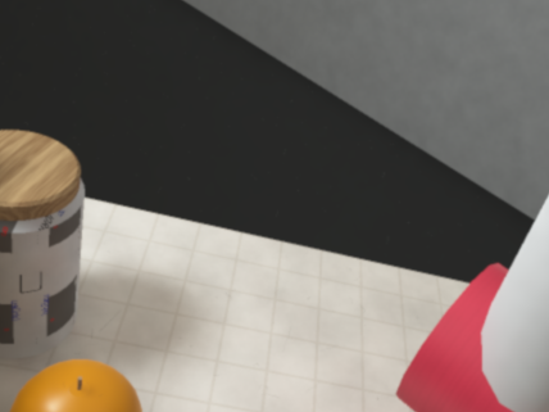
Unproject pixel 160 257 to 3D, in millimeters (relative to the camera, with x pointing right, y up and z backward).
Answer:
(-101, -46, -633)

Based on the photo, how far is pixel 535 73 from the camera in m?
2.317

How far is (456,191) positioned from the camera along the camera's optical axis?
2535mm

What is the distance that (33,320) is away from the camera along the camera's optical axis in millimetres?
494

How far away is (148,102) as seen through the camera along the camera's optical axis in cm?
253.3

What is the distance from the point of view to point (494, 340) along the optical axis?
340 mm

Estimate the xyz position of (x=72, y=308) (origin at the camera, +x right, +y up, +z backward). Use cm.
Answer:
(-14.9, -7.6, -52.7)

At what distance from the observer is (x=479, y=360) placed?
0.357 m

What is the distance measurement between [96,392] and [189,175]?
1.848 metres

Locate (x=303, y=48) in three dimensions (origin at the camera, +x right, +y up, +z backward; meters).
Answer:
(0.121, 0.653, -2.915)

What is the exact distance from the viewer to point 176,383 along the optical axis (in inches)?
20.94

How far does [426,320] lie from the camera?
0.644 m

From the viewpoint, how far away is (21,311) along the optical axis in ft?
1.587
